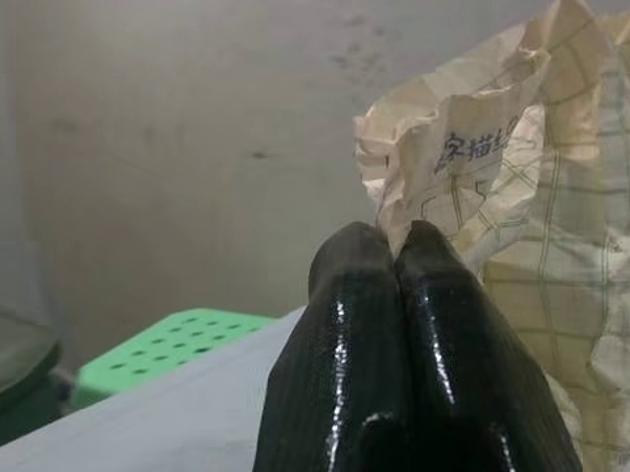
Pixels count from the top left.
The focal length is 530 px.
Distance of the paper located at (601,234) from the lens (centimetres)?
13.1 cm

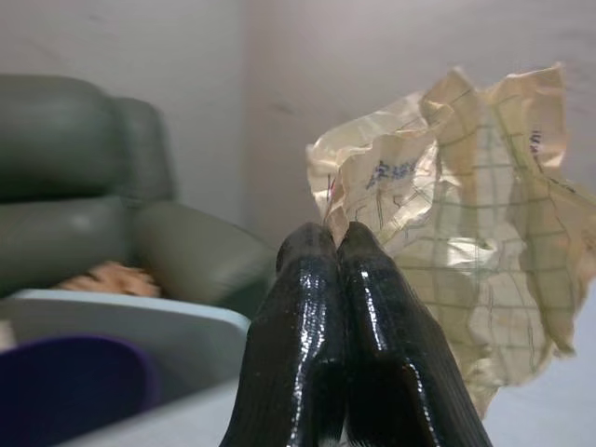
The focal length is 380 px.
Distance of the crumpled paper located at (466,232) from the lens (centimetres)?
14.3 cm

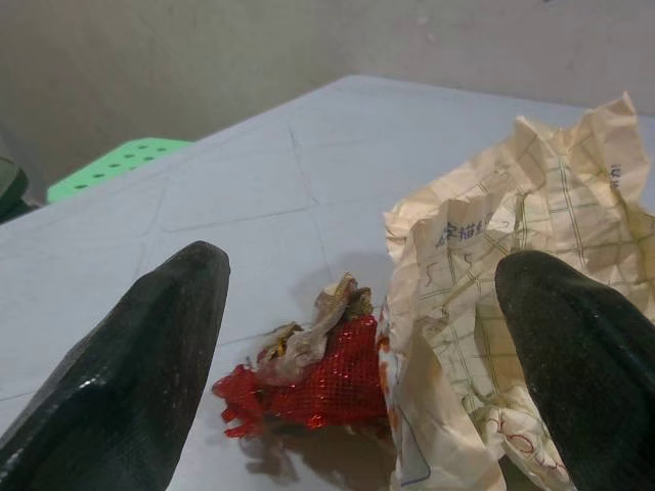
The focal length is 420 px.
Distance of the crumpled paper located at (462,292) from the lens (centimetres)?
14.5 cm

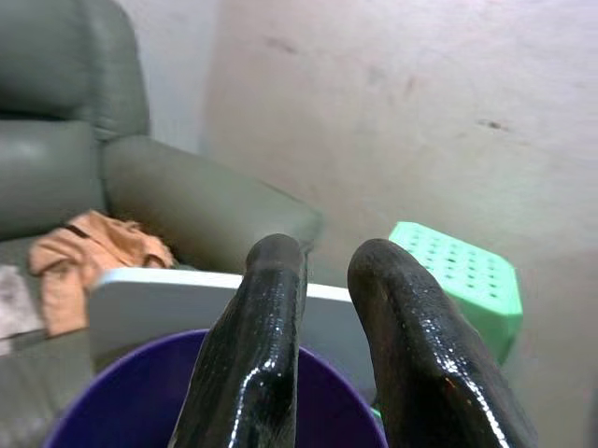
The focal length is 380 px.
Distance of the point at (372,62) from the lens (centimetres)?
101.0 cm

